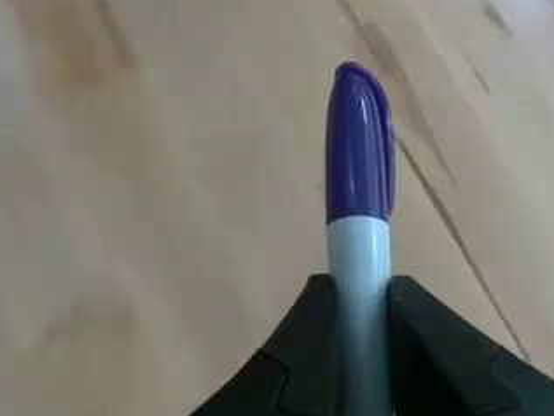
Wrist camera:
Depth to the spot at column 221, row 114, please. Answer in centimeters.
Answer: 24.9 centimeters.
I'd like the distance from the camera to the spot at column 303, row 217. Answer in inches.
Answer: 9.4 inches.
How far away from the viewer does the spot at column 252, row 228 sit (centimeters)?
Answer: 23.4 centimeters.
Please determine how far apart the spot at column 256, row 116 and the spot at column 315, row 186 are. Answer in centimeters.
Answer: 4.0 centimeters.
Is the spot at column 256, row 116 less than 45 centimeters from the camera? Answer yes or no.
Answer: Yes.
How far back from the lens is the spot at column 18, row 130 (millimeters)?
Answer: 238 millimeters.
